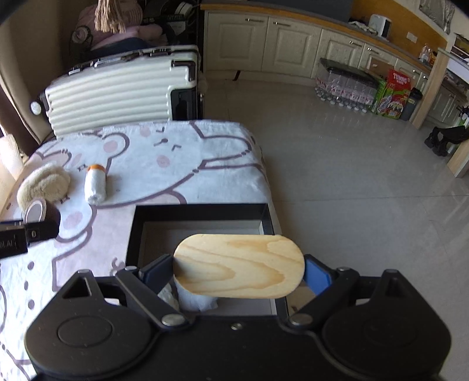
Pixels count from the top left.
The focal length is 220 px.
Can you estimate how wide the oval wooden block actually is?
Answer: approx. 4.0 centimetres
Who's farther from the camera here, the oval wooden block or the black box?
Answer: the black box
